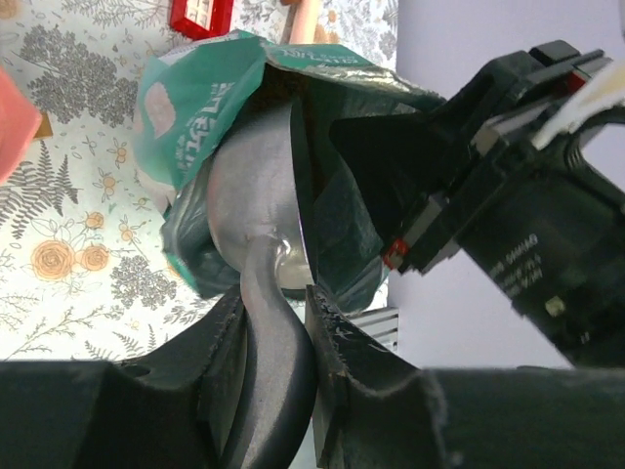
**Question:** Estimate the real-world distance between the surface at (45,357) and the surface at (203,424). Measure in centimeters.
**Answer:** 42.1

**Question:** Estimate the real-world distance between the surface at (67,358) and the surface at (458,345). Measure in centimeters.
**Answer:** 68.7

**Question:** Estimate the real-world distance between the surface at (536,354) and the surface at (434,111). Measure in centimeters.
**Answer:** 71.3

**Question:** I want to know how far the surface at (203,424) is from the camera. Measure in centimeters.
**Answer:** 6.5

